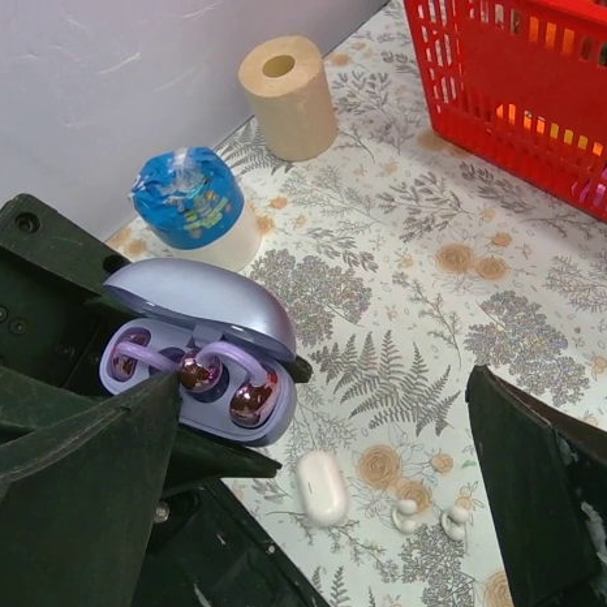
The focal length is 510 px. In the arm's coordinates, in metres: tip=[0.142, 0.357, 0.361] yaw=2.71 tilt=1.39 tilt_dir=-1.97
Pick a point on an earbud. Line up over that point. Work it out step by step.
Earbud: pixel (254, 400)
Spot straight below the gripper: (416, 533)
Offset right in the picture ≈ -0.020 m
Offset up in the picture ≈ -0.004 m
Picture right, in the arm's axes = (cos(yaw), sin(yaw)) = (cos(2.71), sin(2.71)) = (-0.908, 0.418)
Picture up, in the arm's axes = (-sin(yaw), cos(yaw)) = (-0.418, -0.908)
Move = offset right × picture right + offset up × picture up = -0.020 × (-0.908, 0.418) + (-0.004) × (-0.418, -0.908) = (0.020, -0.005) m
New position = tip + move = (0.142, 0.357) + (0.020, -0.005) = (0.162, 0.352) m
Distance to move = √(0.020² + (-0.005)²) = 0.021 m
Already lined up (within 0.02 m)? 0.021 ≥ 0.02, so no
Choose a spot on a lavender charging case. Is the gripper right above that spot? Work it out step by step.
Lavender charging case: pixel (188, 300)
Spot straight below the gripper: (416, 533)
Offset right in the picture ≈ -0.033 m
Offset up in the picture ≈ 0.018 m
Picture right, in the arm's axes = (cos(yaw), sin(yaw)) = (cos(2.71), sin(2.71)) = (-0.908, 0.418)
Picture up, in the arm's axes = (-sin(yaw), cos(yaw)) = (-0.418, -0.908)
Move = offset right × picture right + offset up × picture up = -0.033 × (-0.908, 0.418) + 0.018 × (-0.418, -0.908) = (0.022, -0.030) m
New position = tip + move = (0.142, 0.357) + (0.022, -0.030) = (0.164, 0.327) m
Distance to move = √(0.022² + (-0.030)²) = 0.037 m
Lined up (within 0.02 m)? 0.037 ≥ 0.02, so no
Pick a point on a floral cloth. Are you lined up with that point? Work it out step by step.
Floral cloth: pixel (420, 266)
Spot straight below the gripper: (416, 533)
Offset right in the picture ≈ 0.027 m
Offset up in the picture ≈ 0.273 m
Picture right, in the arm's axes = (cos(yaw), sin(yaw)) = (cos(2.71), sin(2.71)) = (-0.908, 0.418)
Picture up, in the arm's axes = (-sin(yaw), cos(yaw)) = (-0.418, -0.908)
Move = offset right × picture right + offset up × picture up = 0.027 × (-0.908, 0.418) + 0.273 × (-0.418, -0.908) = (-0.139, -0.237) m
New position = tip + move = (0.142, 0.357) + (-0.139, -0.237) = (0.003, 0.120) m
Distance to move = √((-0.139)² + (-0.237)²) = 0.275 m
Lined up (within 0.02 m)? 0.275 ≥ 0.02, so no
